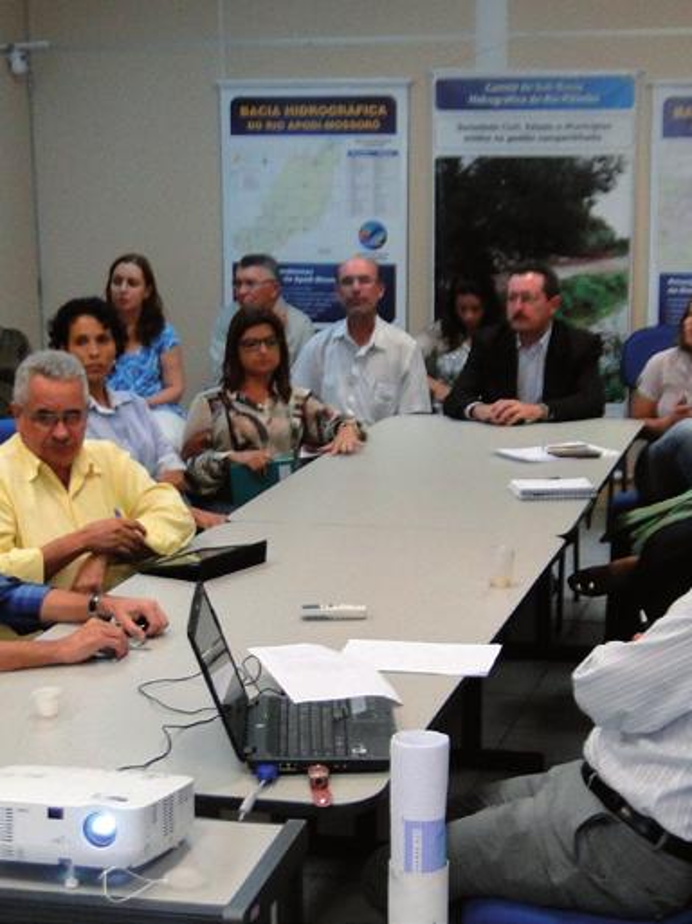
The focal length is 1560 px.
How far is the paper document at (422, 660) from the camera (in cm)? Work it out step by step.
Edges: (342, 652), (497, 658)
True span: about 33.0 cm
Span in pixels = sqrt((497 - 342)^2 + (658 - 652)^2) = 155 px
Distance = focal length * true span / span in pixels = 1560 * 33.0 / 155 = 332.1 cm
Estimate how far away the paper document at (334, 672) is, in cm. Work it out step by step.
Edges: (247, 650), (401, 701)
True span: about 32.5 cm
Span in pixels = sqrt((401 - 247)^2 + (701 - 650)^2) = 162 px
Distance = focal length * true span / span in pixels = 1560 * 32.5 / 162 = 313.0 cm
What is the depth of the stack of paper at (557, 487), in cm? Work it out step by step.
Edges: (509, 489), (595, 487)
True span: about 27.7 cm
Span in pixels = sqrt((595 - 509)^2 + (489 - 487)^2) = 86 px
Distance = focal length * true span / span in pixels = 1560 * 27.7 / 86 = 502.5 cm
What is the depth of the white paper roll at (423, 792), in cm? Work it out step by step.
Edges: (419, 730), (417, 873)
True span: about 22.0 cm
Span in pixels = sqrt((419 - 417)^2 + (873 - 730)^2) = 143 px
Distance = focal length * true span / span in pixels = 1560 * 22.0 / 143 = 240.0 cm
